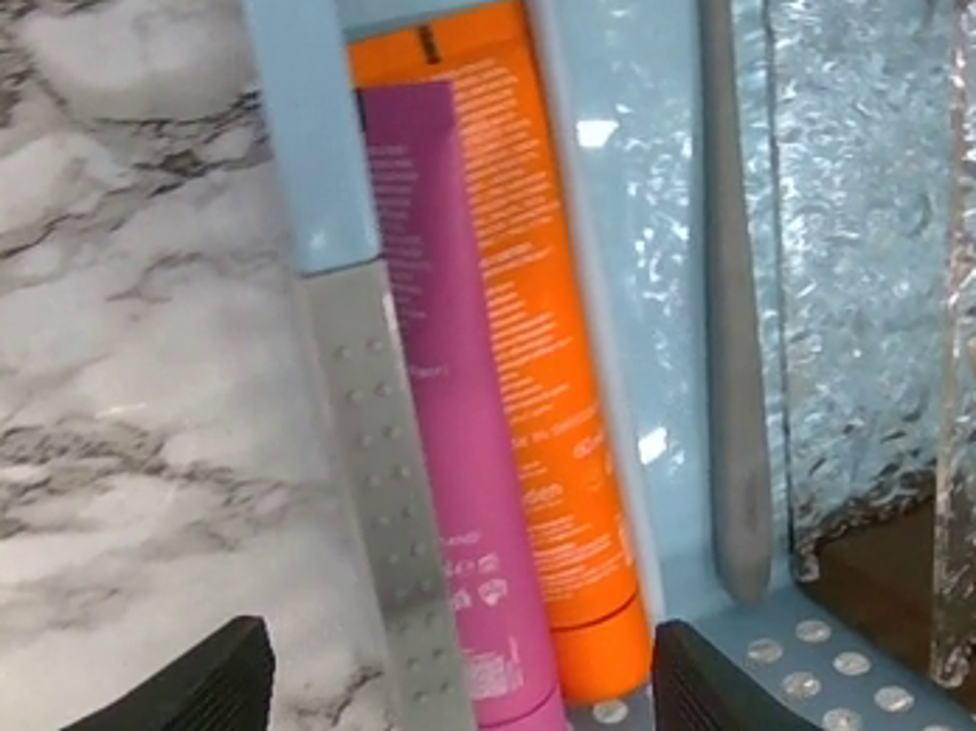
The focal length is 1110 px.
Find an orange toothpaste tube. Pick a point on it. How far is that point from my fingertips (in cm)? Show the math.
Where the fingertips would meet: pixel (459, 645), depth ≈ 14.9 cm
Orange toothpaste tube: pixel (479, 49), depth ≈ 20.7 cm
Forward = object depth - fingertip depth = 20.7 - 14.9 = 5.8 cm
Right of the fingertips ≈ 0.1 cm
Down from the fingertips ≈ -10.5 cm
Straight-line distance = sqrt(forward^2 + right^2 + down^2) = sqrt(5.8^2 + 0.1^2 + (-10.5)^2) = 12.0 cm
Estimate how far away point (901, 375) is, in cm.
29.2
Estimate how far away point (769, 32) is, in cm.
24.1
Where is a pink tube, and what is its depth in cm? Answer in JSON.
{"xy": [409, 119], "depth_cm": 18.0}
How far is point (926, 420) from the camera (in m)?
0.299
